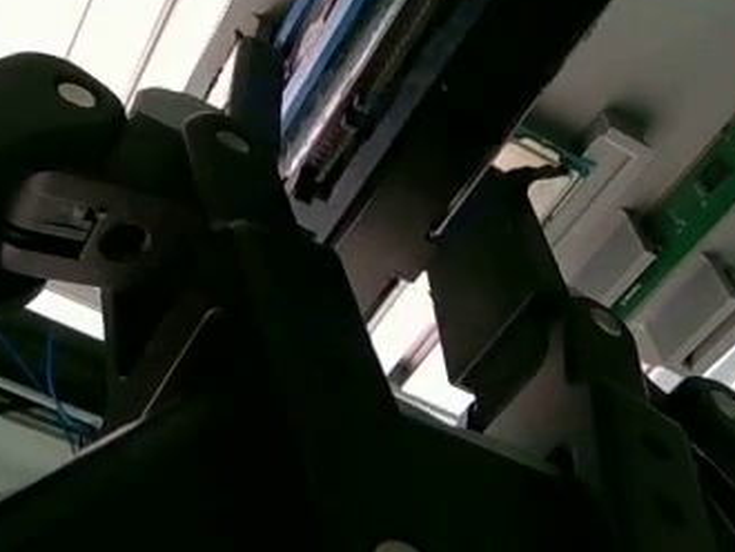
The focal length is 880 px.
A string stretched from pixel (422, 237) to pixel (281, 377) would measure 60 mm.
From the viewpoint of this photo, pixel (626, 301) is 293 mm away.
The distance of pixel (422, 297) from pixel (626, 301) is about 74 mm.
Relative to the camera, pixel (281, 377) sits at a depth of 76 mm.
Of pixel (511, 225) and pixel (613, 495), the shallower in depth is pixel (613, 495).
